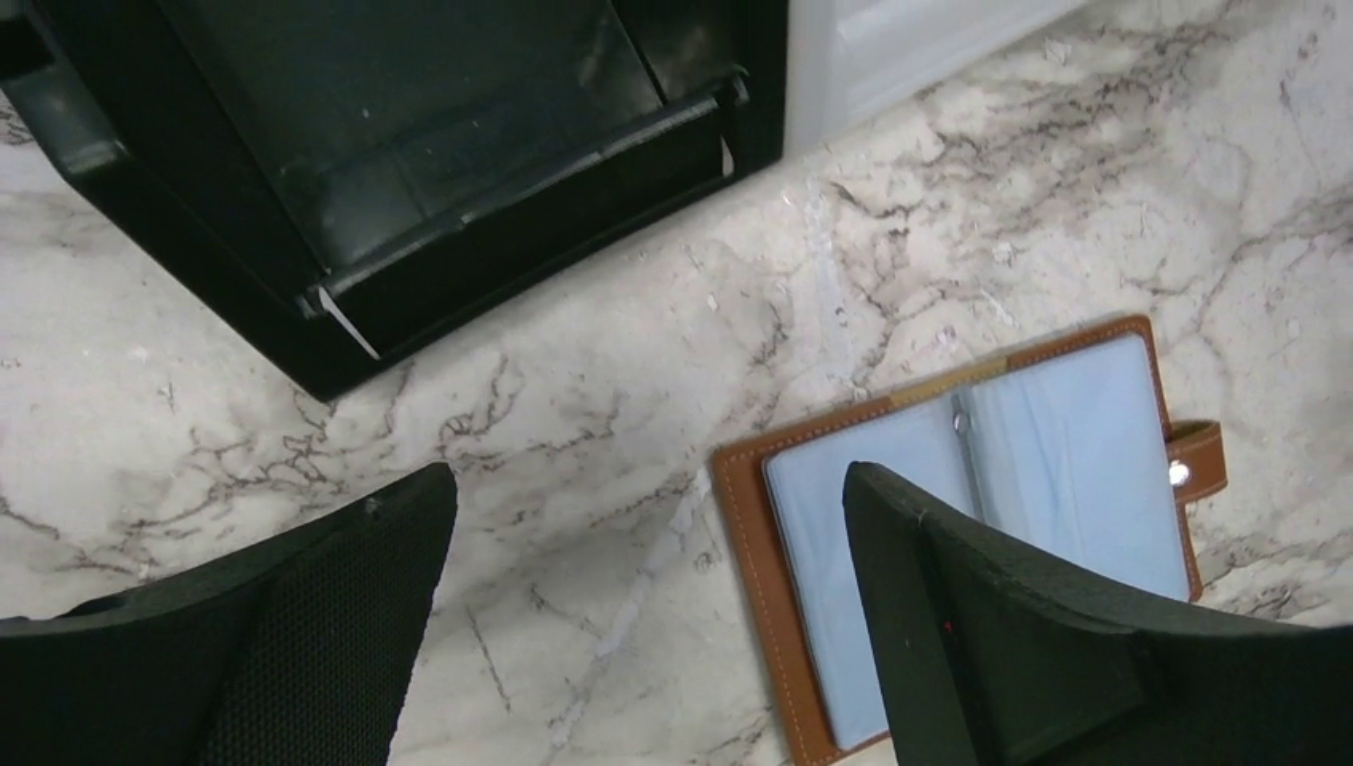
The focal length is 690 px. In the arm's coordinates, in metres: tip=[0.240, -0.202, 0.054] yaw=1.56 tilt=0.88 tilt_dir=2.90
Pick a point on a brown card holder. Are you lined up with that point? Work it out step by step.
Brown card holder: pixel (1191, 438)
Spot straight below the gripper: (613, 454)
Error right in the picture ≈ 0.188 m
Error up in the picture ≈ 0.000 m
Picture right, in the arm's axes = (cos(yaw), sin(yaw)) = (cos(1.56), sin(1.56)) = (0.011, 1.000)
Picture up, in the arm's axes = (-sin(yaw), cos(yaw)) = (-1.000, 0.011)
Move = error right · picture right + error up · picture up = 0.188 · (0.011, 1.000) + 0.000 · (-1.000, 0.011) = (0.002, 0.188) m
Goal = tip + move = (0.240, -0.202) + (0.002, 0.188) = (0.242, -0.014) m
Length of the move = √(0.002² + 0.188²) = 0.188 m
Lined up (within 0.02 m)? 0.188 ≥ 0.02, so no
